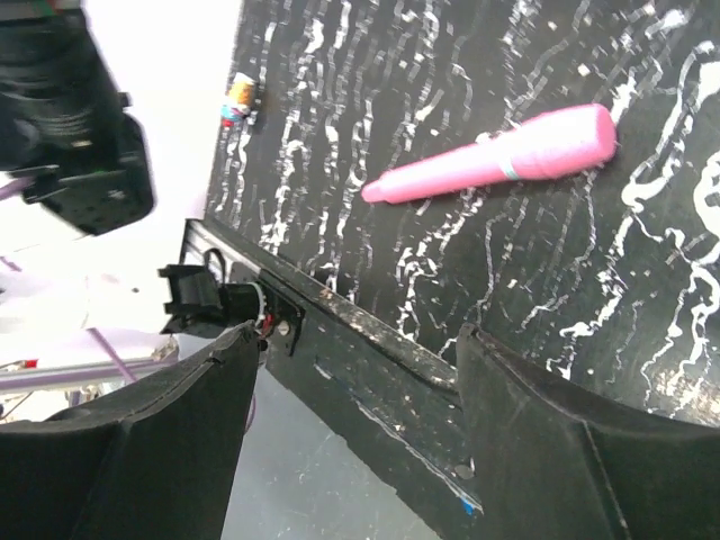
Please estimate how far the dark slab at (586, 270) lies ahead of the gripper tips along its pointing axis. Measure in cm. 12.5 cm.
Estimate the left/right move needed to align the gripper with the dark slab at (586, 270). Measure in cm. Right: 16.3 cm.
